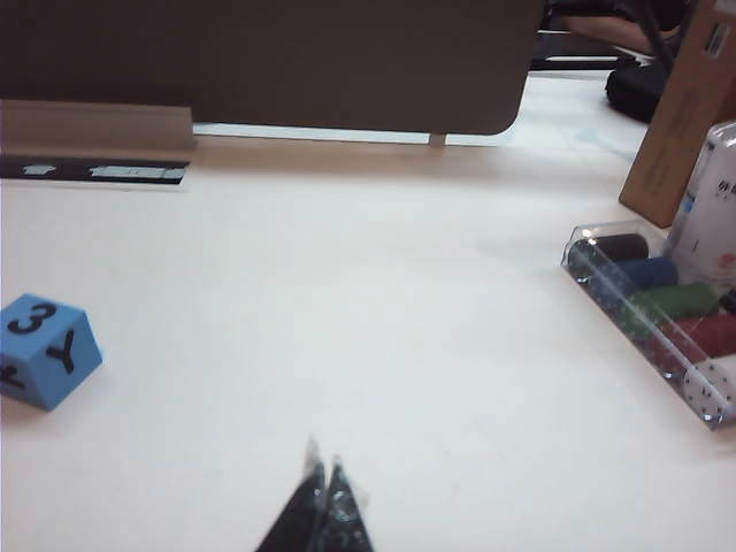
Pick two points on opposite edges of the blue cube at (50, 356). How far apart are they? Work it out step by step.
Actual span ≈ 7.3 cm
Edges: (50, 300), (50, 409)
Span in pixels = 409 − 300 = 109 px
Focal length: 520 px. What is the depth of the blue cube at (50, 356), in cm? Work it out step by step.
Distance from the camera = focal length × actual span / span in pixels = 520 × 7.3 / 109 = 34.8 cm
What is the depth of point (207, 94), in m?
0.66
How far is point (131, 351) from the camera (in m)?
0.40
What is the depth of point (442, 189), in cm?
64.9
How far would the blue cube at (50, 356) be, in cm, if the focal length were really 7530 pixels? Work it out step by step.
Distance from the camera = focal length × actual span / span in pixels = 7530 × 7.3 / 109 = 504.3 cm
